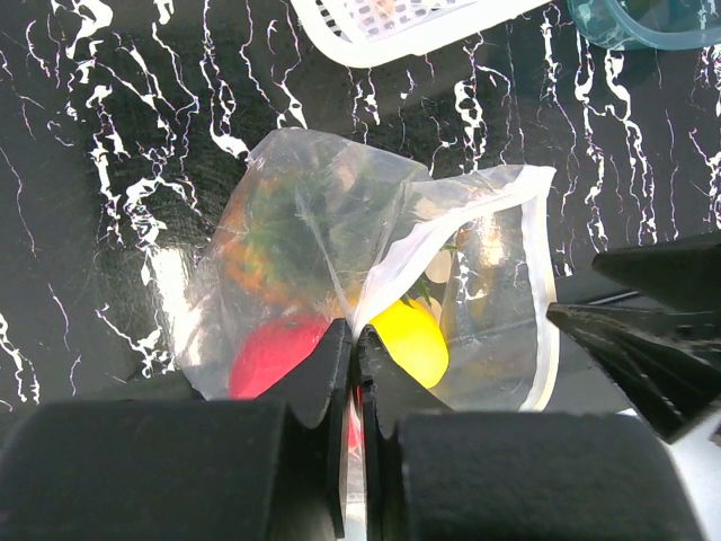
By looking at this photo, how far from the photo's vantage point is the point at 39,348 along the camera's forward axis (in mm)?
340

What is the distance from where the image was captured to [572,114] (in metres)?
0.435

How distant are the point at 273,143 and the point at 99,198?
0.143 meters

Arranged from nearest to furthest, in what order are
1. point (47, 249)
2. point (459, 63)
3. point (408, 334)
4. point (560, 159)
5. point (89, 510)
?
point (89, 510)
point (408, 334)
point (47, 249)
point (459, 63)
point (560, 159)

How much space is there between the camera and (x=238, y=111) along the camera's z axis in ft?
1.187

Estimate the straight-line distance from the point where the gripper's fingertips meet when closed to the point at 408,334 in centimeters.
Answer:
13.4

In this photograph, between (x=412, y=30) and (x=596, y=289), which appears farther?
(x=596, y=289)

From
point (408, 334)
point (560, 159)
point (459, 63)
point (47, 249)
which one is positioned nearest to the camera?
point (408, 334)

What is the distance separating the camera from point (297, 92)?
0.372 metres

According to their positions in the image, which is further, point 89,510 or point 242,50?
point 242,50

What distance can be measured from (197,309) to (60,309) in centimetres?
10.3

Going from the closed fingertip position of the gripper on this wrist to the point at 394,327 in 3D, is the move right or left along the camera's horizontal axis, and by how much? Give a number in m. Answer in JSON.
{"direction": "right", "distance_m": 0.022}

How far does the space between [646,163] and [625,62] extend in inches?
4.16

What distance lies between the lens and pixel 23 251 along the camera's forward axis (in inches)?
13.11

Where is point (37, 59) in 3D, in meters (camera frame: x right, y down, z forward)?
(-0.243, -0.162, 0.326)

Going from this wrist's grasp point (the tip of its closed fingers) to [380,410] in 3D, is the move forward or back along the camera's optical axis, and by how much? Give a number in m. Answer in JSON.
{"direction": "back", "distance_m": 0.071}

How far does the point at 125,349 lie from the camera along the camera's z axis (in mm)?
355

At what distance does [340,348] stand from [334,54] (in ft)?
0.741

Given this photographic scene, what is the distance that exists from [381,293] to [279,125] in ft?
0.938

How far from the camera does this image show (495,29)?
40.9cm

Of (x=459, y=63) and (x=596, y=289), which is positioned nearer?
(x=459, y=63)

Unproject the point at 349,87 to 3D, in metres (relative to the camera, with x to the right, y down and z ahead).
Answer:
(-0.011, -0.163, 0.382)

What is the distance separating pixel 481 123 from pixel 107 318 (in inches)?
14.53

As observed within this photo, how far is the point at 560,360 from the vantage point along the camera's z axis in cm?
44.9

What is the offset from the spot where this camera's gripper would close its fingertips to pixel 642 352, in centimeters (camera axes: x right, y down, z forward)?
(12.8, 1.6, 4.6)

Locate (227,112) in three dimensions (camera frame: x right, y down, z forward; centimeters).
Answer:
(-11.1, -13.4, 36.0)

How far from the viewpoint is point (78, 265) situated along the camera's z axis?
0.343 metres
